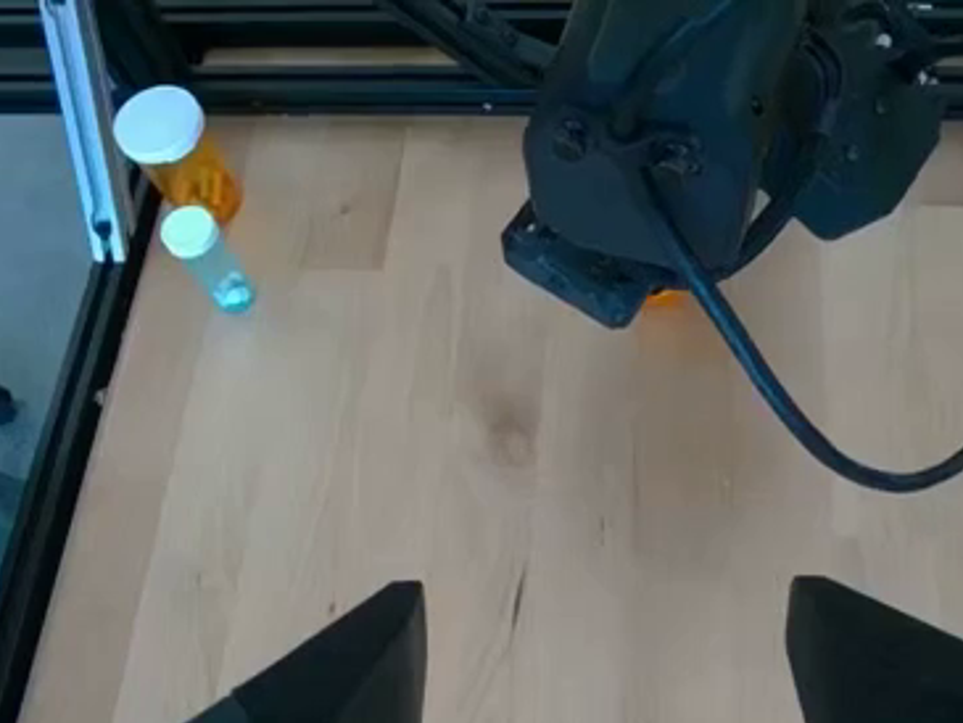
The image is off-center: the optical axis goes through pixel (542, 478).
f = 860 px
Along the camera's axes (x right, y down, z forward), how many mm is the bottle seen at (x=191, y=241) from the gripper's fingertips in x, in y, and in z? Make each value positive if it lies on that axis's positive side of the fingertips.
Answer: [-182, -130, 306]
